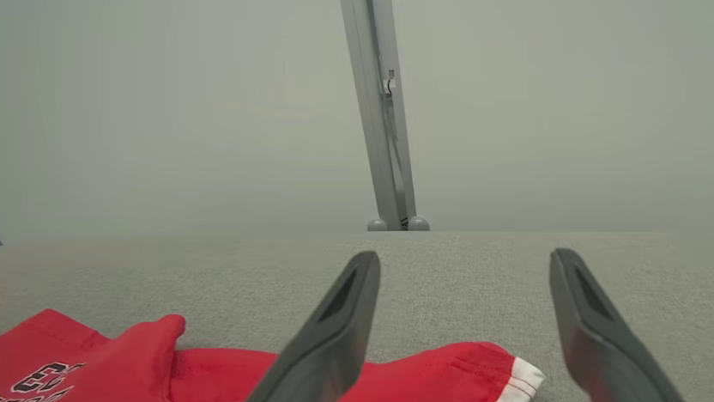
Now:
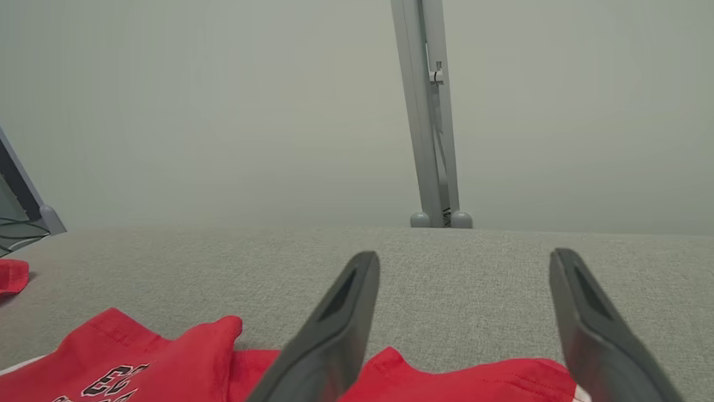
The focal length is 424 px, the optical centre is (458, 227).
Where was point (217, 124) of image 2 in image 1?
[166, 134]
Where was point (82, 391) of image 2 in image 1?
[13, 386]
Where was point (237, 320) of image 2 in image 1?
[179, 319]
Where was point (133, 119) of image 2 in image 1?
[76, 129]
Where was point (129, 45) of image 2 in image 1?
[72, 52]
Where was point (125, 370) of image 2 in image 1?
[60, 368]
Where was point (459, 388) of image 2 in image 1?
[402, 372]
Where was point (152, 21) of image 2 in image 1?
[97, 28]
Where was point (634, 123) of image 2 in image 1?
[580, 129]
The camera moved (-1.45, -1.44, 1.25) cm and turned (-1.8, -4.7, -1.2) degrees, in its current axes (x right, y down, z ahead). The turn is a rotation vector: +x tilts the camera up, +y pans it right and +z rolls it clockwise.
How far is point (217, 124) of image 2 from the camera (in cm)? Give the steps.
Same point in image 1: (166, 134)
Lens distortion: small
Corrected for the turn = (166, 134) rotated by (1.8, 4.7, 1.2) degrees = (215, 120)
Shift in y = 120 - 124 = -4 px, too small to triangulate
Depth ≈ 78.6 cm
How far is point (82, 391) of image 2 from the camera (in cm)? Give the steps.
Same point in image 1: (13, 386)
Lens distortion: too large to triangulate
Depth ≈ 25.0 cm
